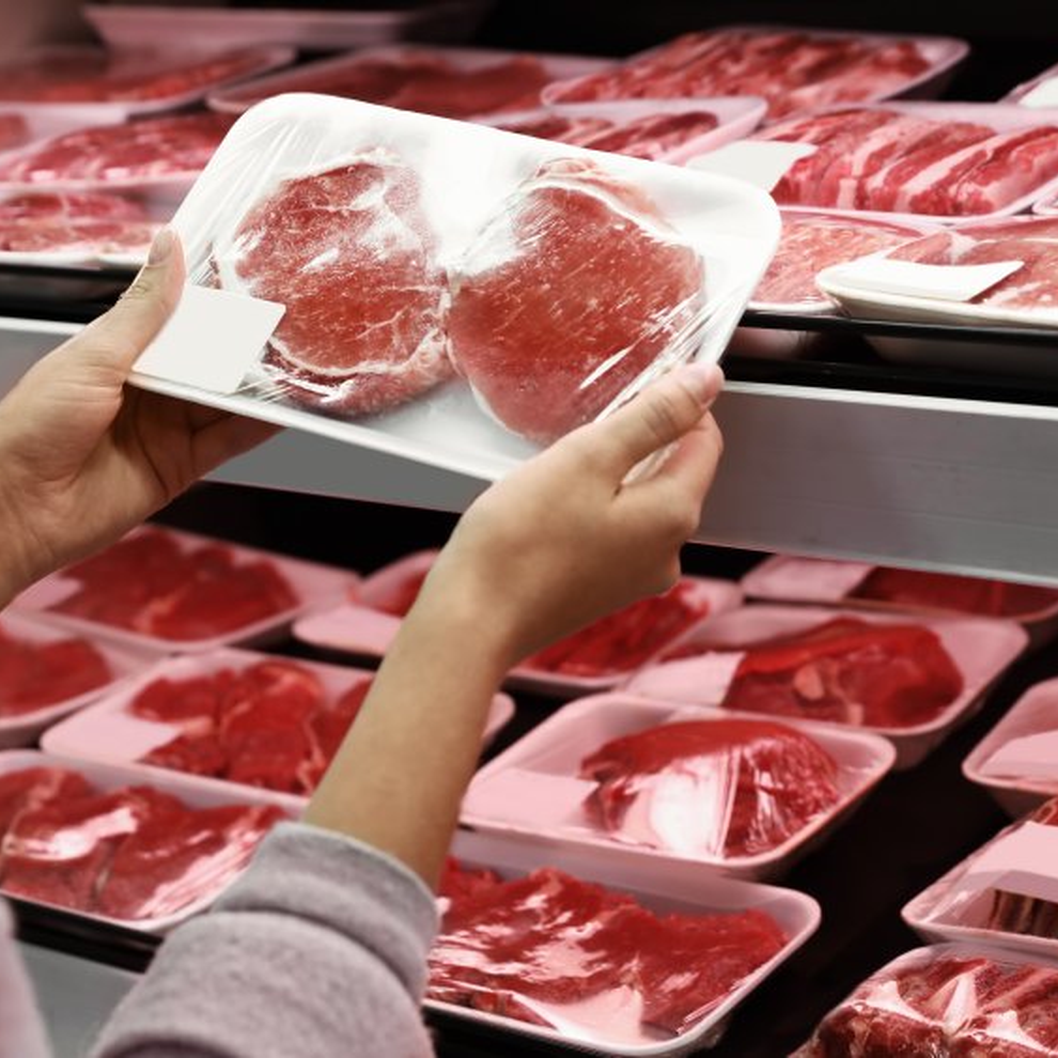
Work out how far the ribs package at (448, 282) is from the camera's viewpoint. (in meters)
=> The depth is 1.050 meters.
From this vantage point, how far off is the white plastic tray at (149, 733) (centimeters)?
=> I'd say 146.6 centimeters.
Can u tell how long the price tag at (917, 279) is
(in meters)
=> Estimated 0.070 meters.
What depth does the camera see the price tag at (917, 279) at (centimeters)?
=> The camera is 100.2 centimeters from the price tag at (917, 279).
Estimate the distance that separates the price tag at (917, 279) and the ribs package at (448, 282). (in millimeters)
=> Just about 167 millimeters.
